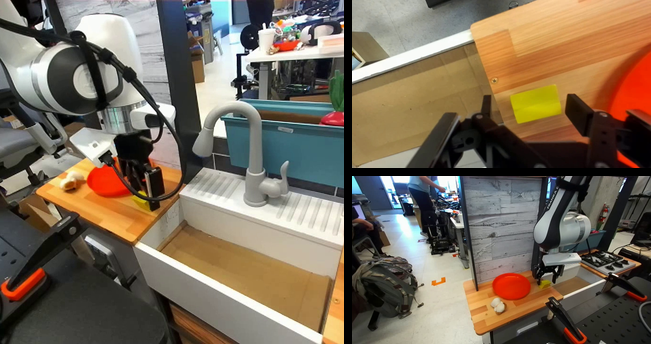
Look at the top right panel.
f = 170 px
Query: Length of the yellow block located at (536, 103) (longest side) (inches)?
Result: 2.1 in or so.
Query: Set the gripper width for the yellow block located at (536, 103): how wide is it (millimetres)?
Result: Around 36 mm, I'd say.
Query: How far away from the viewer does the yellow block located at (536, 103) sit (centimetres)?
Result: Estimated at 19.3 cm.
